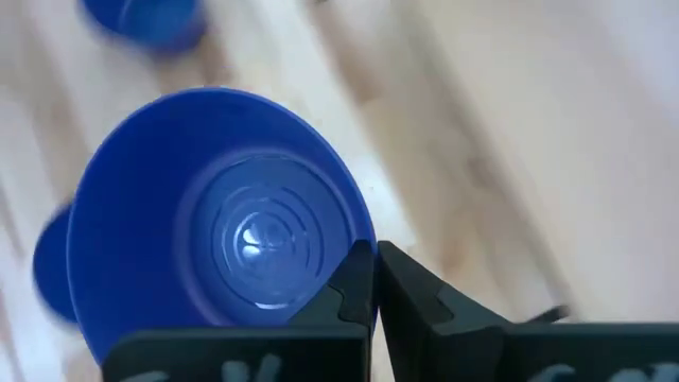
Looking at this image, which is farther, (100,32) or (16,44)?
(16,44)

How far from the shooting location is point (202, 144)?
0.131 meters

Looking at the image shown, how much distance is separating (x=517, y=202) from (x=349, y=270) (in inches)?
12.01

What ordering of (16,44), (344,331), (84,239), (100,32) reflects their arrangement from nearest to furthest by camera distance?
(344,331), (84,239), (100,32), (16,44)

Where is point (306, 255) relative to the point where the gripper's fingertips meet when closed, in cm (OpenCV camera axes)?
(-2.5, 0.7, 3.3)

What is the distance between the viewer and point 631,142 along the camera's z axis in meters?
0.346

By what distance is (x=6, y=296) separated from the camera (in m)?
0.321

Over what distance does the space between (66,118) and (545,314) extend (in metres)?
0.510

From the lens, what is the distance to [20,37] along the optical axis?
0.363m

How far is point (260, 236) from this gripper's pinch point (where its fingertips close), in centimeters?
5.7

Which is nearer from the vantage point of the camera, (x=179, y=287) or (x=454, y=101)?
(x=179, y=287)

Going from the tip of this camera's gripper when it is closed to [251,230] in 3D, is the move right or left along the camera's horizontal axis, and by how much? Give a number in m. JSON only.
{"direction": "left", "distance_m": 0.048}

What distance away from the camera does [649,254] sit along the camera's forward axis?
12.92 inches

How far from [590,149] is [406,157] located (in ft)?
0.612

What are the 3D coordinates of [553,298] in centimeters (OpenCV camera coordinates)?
(19.9, 9.9, 32.2)

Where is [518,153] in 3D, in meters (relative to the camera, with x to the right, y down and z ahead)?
(0.177, -0.040, 0.344)

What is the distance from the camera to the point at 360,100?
353 millimetres

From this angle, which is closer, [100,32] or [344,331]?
[344,331]

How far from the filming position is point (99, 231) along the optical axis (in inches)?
4.82

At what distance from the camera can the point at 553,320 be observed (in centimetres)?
31.8

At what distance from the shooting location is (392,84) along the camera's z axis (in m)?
0.356

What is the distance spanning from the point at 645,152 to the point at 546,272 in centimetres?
16.2

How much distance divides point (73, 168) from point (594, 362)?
1.397ft

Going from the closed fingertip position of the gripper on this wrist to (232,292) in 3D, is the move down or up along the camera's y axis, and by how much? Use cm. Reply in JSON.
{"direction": "down", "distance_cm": 2.4}

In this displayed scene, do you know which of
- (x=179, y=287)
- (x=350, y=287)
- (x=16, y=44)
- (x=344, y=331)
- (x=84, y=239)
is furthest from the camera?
(x=16, y=44)

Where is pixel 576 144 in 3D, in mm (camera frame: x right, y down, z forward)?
(238, -49, 346)

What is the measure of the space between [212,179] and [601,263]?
0.361 m
